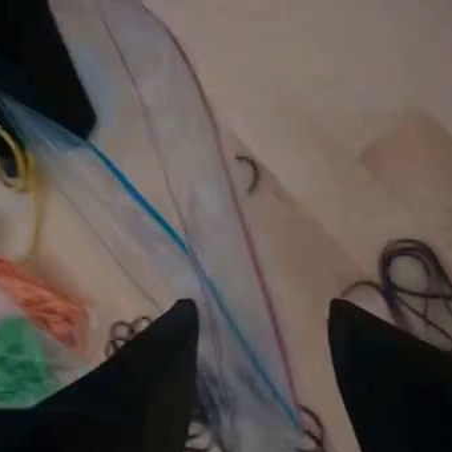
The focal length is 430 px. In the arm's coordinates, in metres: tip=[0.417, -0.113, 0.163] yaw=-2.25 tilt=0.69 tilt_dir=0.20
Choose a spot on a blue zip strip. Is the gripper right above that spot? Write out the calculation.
Blue zip strip: at (116, 172)
Spot straight below the gripper: (400, 292)
Offset right in the image ≈ -0.215 m
Offset up in the image ≈ 0.095 m
Image right, in the arm's axes = (cos(yaw), sin(yaw)) = (cos(-2.25), sin(-2.25)) = (-0.628, -0.778)
Image up, in the arm's axes = (-sin(yaw), cos(yaw)) = (0.778, -0.628)
Move = offset right × image right + offset up × image up = -0.215 × (-0.628, -0.778) + 0.095 × (0.778, -0.628) = (0.209, 0.108) m
New position = tip + move = (0.417, -0.113) + (0.209, 0.108) = (0.626, -0.005) m
Distance to move = √(0.209² + 0.108²) = 0.235 m
Lined up (within 0.02 m)? 0.235 ≥ 0.02, so no
